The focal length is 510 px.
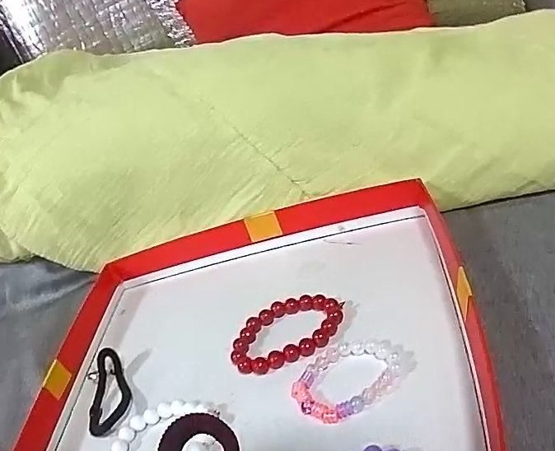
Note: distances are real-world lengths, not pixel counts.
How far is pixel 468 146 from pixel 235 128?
17.8 centimetres

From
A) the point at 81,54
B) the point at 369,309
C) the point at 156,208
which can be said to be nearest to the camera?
the point at 369,309

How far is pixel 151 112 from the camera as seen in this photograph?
41.5 cm

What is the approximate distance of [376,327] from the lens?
27.9 cm

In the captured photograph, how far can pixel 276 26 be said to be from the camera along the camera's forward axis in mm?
840

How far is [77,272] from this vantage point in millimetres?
500

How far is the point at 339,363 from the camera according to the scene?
0.863ft

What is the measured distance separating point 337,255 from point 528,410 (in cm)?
17.6

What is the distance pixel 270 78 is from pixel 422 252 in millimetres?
184

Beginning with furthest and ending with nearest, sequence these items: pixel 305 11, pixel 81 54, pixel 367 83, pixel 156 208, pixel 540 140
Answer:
pixel 305 11, pixel 81 54, pixel 156 208, pixel 367 83, pixel 540 140

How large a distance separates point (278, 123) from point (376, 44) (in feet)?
0.387

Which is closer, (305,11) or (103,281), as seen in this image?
(103,281)

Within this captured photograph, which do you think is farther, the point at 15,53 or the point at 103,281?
the point at 15,53

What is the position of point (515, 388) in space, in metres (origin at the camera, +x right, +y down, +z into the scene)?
(0.119, 0.070, 0.219)

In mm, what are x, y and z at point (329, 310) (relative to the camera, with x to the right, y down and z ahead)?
(31, 49, 294)

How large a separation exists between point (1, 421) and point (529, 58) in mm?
507

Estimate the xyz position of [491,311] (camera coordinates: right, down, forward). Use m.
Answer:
(0.123, 0.041, 0.269)

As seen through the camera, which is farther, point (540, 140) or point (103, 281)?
point (103, 281)

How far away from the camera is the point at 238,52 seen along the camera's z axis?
17.58 inches

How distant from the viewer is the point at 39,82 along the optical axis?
1.785 feet

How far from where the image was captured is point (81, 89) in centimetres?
47.8

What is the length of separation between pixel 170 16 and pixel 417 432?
91.6cm

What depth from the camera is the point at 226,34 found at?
885 mm
